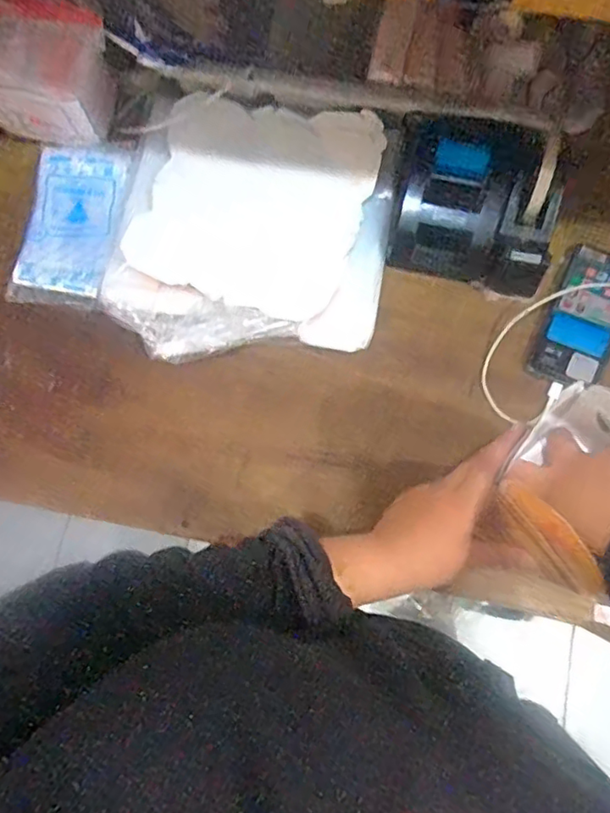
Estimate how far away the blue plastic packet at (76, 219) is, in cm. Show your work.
Edges: (95, 148), (56, 305)
Physical size ≈ 19.6 cm
Size in the image = √((95 - 56)² + (305 - 148)²) = 162 px
Focal length ≈ 590 px
Depth = focal length × physical size / size in the image = 590 × 19.6 / 162 = 71.4 cm
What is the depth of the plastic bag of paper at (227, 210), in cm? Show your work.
Edges: (106, 269), (383, 269)
Physical size ≈ 32.1 cm
Size in the image = 383 - 106 = 277 px
Depth = focal length × physical size / size in the image = 590 × 32.1 / 277 = 68.4 cm
